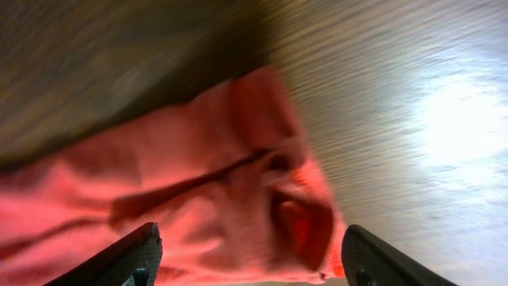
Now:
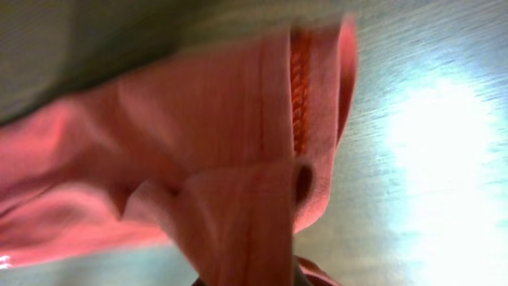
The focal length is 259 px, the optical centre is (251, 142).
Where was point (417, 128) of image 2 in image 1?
[471, 143]
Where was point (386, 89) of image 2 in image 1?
[420, 90]
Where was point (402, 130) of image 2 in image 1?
[445, 148]
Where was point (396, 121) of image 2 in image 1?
[436, 135]
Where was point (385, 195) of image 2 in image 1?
[419, 231]
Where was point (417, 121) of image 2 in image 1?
[471, 134]
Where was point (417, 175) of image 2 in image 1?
[468, 206]
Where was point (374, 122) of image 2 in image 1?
[401, 139]
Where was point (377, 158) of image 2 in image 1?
[407, 186]
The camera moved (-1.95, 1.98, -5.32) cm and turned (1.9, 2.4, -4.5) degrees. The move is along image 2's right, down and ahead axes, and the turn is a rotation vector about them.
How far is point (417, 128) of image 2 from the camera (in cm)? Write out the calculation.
In image 1: (471, 143)
Lens distortion: small
Corrected for the turn = (471, 143) rotated by (-1.9, -2.4, 4.5) degrees = (452, 168)
Shift in y = 168 - 128 = 40 px
Pixels from centre = 168 - 142 = 26 px
Depth = (focal length * move down - pixels from centre * move ahead) / shift = (259 * 1.98 - 26 * (-5.32)) / 40 = (512.82 - (-138.32)) / 40 = 651.14 / 40 = 16.3 cm
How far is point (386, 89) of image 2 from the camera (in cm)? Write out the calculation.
In image 1: (420, 90)
Lens distortion: small
Corrected for the turn = (420, 90) rotated by (-1.9, -2.4, 4.5) degrees = (407, 113)
Shift in y = 113 - 89 = 24 px
Pixels from centre = 113 - 142 = -29 px
Depth = (focal length * move down - pixels from centre * move ahead) / shift = (259 * 1.98 - (-29) * (-5.32)) / 24 = (512.82 - 154.28) / 24 = 358.54 / 24 = 14.9 cm
